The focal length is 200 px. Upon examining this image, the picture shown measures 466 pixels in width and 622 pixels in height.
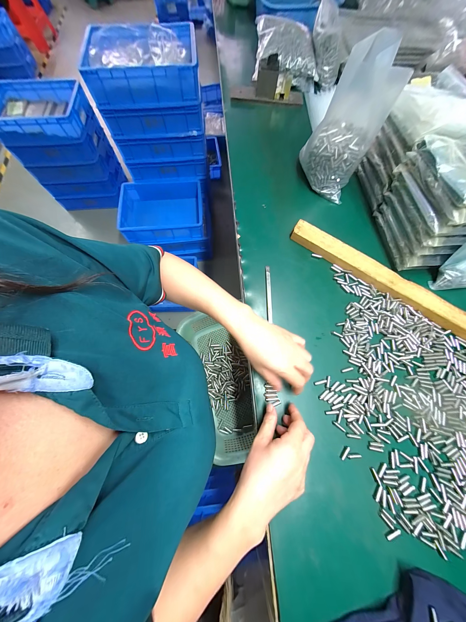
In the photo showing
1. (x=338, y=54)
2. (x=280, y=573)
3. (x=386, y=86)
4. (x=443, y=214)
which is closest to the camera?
(x=280, y=573)

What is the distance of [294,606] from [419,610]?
151 mm

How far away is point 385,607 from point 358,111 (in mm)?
780

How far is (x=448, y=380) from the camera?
1.158 ft

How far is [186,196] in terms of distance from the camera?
1132 millimetres

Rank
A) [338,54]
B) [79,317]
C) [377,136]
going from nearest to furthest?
[79,317]
[377,136]
[338,54]

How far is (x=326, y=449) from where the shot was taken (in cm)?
31.6

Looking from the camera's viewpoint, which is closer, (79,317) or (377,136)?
(79,317)

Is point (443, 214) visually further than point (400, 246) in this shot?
No

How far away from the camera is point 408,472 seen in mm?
307

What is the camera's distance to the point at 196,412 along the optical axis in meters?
0.231

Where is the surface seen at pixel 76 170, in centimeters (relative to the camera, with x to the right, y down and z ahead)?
(-86.3, -77.4, 112.4)

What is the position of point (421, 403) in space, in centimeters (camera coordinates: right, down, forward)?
(31.1, 15.3, 33.7)

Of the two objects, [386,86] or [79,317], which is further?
[386,86]

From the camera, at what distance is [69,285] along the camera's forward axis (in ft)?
0.583

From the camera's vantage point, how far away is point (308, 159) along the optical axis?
1.458 feet

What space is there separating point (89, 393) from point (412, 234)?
529 mm

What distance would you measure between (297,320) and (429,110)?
37.6 centimetres

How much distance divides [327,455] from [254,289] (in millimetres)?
295

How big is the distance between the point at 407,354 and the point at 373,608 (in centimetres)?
34.2

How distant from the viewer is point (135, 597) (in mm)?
152

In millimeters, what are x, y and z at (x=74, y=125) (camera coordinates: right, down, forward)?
(-743, -868, 954)

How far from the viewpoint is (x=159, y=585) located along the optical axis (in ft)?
0.561
